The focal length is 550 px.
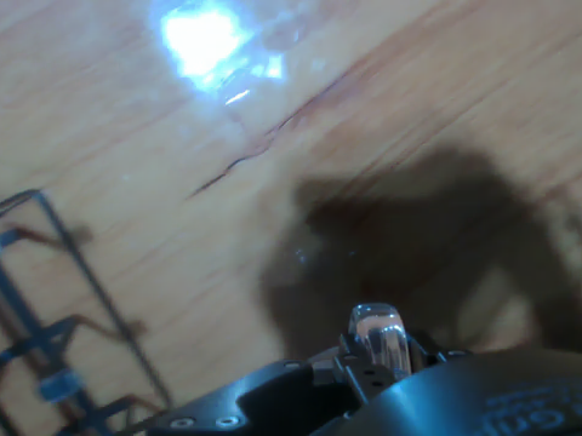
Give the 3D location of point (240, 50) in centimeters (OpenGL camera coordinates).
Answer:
(-3.6, 11.9, -38.9)

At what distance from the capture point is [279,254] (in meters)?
0.421

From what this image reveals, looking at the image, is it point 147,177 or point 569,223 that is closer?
point 147,177

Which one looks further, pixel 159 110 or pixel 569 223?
pixel 569 223

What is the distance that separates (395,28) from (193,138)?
165 mm

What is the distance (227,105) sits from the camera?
396mm

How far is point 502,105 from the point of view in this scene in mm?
409

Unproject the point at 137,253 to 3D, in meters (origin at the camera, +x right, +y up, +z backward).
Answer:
(-0.116, -0.027, -0.413)

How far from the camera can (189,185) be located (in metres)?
0.406

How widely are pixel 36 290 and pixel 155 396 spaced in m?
0.124

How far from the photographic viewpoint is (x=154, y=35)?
1.258 ft

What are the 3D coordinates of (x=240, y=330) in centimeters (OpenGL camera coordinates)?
(-4.0, -8.8, -43.1)

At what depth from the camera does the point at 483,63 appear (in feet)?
1.319

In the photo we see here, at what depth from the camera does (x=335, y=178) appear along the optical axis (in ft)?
1.351

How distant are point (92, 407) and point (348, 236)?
0.244 metres

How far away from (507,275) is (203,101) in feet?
0.891

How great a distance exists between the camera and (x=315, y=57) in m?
0.393

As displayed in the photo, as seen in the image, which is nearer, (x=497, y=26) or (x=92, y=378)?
(x=497, y=26)

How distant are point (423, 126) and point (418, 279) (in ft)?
0.389

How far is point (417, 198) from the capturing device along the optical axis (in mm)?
419

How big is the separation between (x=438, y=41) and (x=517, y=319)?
227mm
